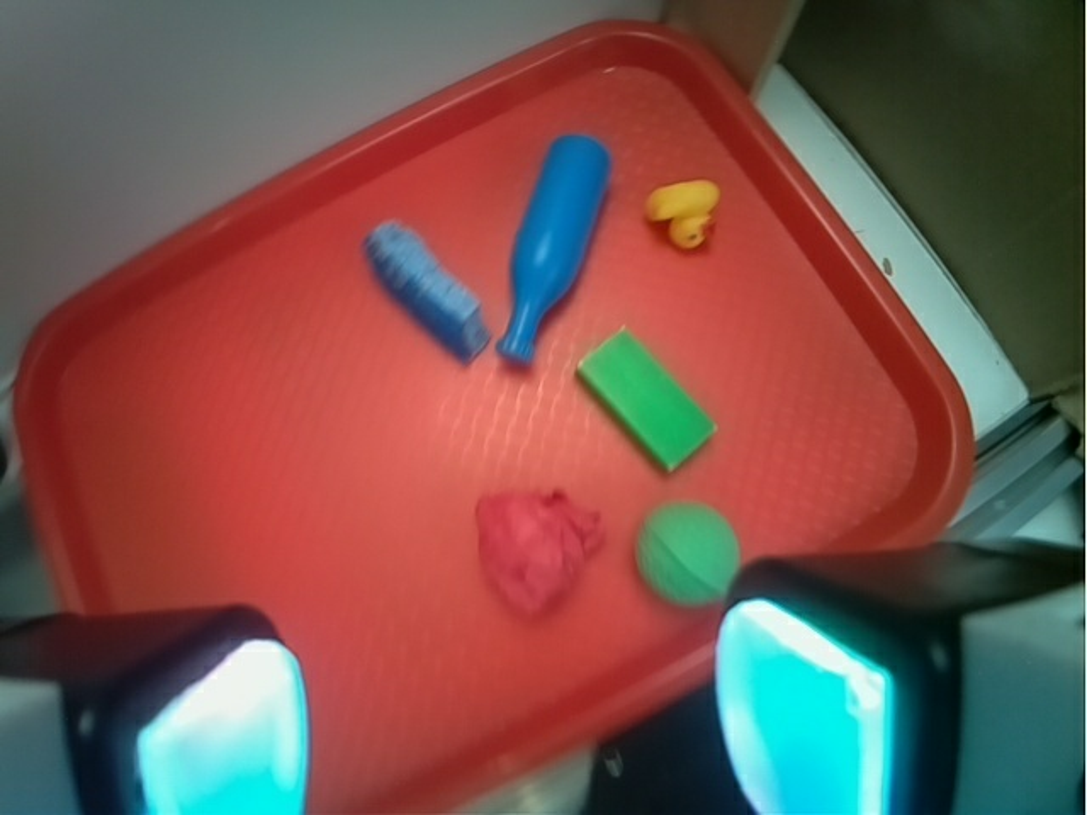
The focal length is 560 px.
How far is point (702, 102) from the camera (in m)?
0.290
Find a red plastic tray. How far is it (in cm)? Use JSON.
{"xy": [850, 323], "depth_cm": 26.9}
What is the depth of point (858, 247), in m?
0.260
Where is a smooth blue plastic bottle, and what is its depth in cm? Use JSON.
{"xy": [552, 236], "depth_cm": 26.3}
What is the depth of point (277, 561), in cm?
26.4
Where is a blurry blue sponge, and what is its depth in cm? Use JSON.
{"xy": [423, 291], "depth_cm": 26.7}
